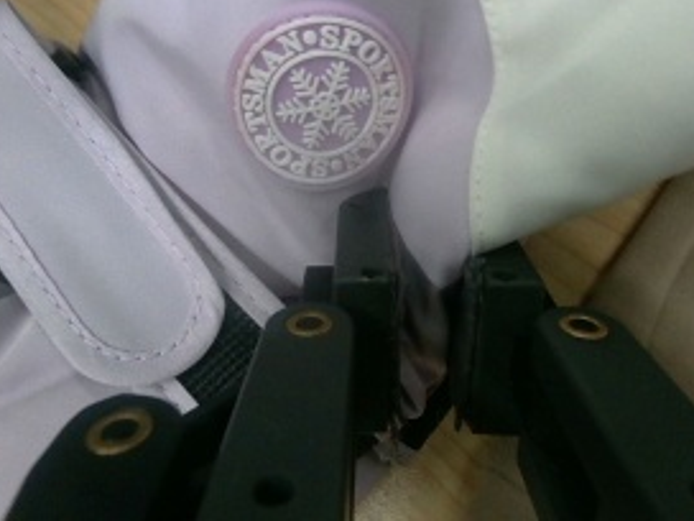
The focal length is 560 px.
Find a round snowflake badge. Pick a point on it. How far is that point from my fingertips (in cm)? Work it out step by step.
Where the fingertips would meet: at (402, 246), depth: about 11.2 cm
Round snowflake badge: at (320, 80), depth: about 7.9 cm
Ahead = object depth - fingertip depth = 7.9 - 11.2 = -3.3 cm
Right of the fingertips: about -1.4 cm
Down from the fingertips: about -2.6 cm
Distance = sqrt(ahead^2 + right^2 + down^2) = sqrt((-3.3)^2 + (-1.4)^2 + (-2.6)^2) = 4.4 cm
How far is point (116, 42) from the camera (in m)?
0.09
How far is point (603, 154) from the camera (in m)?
0.08
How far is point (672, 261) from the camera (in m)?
0.13
